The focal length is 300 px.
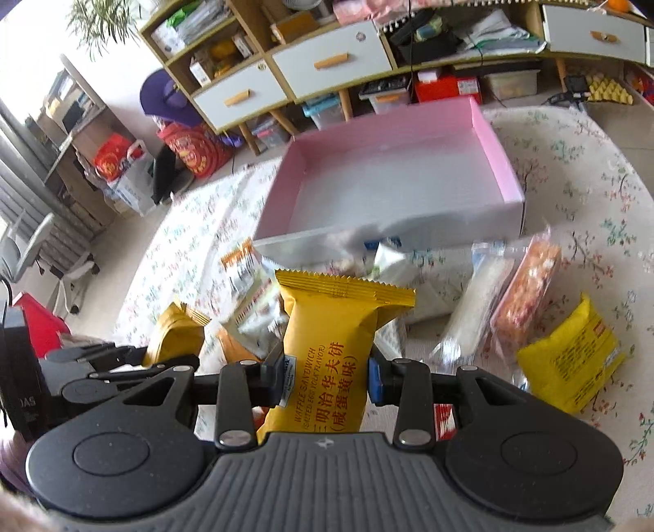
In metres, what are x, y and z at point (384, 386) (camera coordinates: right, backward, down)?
(0.020, -0.093, 0.035)

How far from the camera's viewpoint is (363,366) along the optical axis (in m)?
0.116

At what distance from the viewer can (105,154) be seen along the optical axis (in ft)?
4.142

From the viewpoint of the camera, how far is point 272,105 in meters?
1.025

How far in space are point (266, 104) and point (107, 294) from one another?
4.132 feet

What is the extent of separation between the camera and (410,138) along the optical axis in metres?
0.362

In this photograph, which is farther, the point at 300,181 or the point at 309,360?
the point at 300,181

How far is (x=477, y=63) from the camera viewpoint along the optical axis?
0.714m

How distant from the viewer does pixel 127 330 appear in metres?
0.422

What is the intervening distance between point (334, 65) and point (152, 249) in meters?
0.826

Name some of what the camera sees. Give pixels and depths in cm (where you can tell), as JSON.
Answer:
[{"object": "yellow waffle sandwich packet", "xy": [331, 348], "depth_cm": 11.8}, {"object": "clear-wrapped orange bar", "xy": [527, 291]}]

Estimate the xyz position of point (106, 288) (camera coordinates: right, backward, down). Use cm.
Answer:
(-122.7, -139.6, 5.6)

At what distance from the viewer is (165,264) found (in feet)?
1.538

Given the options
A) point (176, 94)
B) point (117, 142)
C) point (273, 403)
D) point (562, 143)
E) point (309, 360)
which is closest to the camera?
point (273, 403)

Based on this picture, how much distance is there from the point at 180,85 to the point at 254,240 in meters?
1.119

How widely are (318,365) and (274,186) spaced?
0.275 meters

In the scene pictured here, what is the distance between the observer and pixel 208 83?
3.149ft

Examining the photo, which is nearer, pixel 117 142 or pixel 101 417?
pixel 101 417
